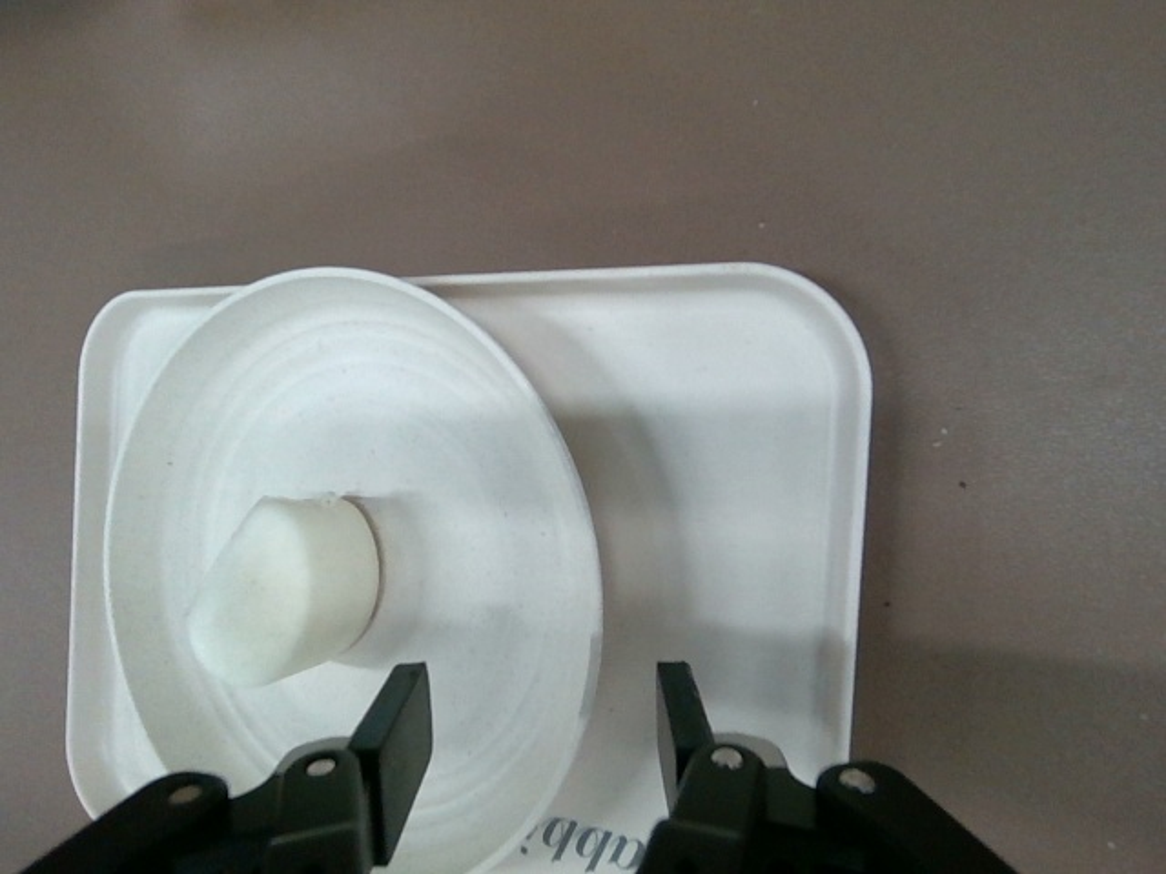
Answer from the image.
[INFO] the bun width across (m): 0.051
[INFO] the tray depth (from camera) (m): 0.196
